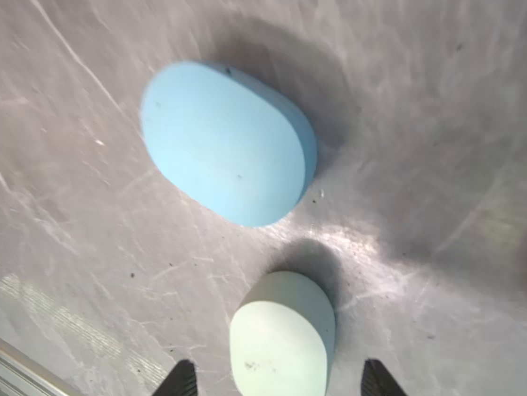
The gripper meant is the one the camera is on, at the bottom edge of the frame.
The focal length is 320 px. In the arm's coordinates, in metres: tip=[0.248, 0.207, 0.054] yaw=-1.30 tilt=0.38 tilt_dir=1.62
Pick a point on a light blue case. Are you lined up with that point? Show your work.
Light blue case: at (230, 141)
Where the gripper would land: (298, 319)
Offset right in the image: about -0.022 m
Offset up in the image: about 0.060 m
Image right, in the arm's axes = (cos(yaw), sin(yaw)) = (cos(-1.30), sin(-1.30)) = (0.267, -0.964)
Image up, in the arm's axes = (-sin(yaw), cos(yaw)) = (0.964, 0.267)
Move = offset right * image right + offset up * image up = -0.022 * (0.267, -0.964) + 0.060 * (0.964, 0.267) = (0.052, 0.037) m
Goal = tip + move = (0.248, 0.207) + (0.052, 0.037) = (0.300, 0.244) m
Distance to move = sqrt(0.052^2 + 0.037^2) = 0.064 m
Lined up (within 0.02 m)? 0.064 >= 0.02, so no
